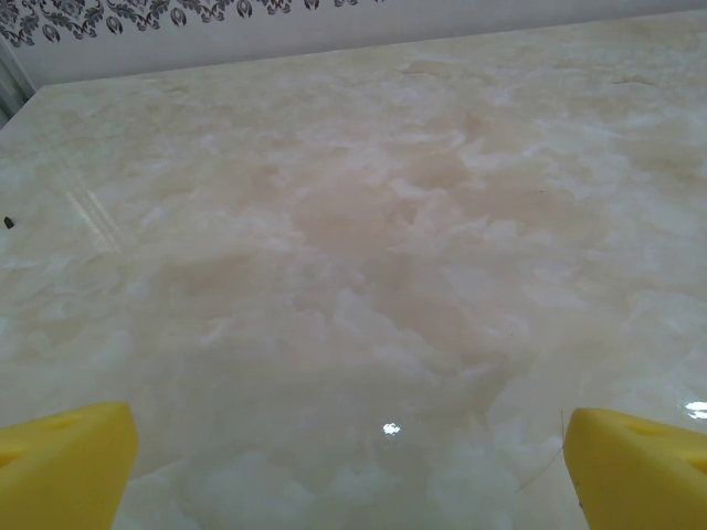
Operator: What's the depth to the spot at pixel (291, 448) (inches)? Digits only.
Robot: 6.6
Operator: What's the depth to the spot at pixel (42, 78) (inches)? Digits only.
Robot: 15.7
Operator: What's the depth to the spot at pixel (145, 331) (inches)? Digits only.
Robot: 8.4
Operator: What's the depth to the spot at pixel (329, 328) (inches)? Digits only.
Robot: 8.0
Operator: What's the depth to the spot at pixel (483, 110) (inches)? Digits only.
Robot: 12.4
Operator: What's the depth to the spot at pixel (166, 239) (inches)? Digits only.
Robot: 10.1
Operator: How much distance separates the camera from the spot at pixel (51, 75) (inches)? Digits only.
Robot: 15.5
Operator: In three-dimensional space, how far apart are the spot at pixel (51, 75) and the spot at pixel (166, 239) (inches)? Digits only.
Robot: 10.6
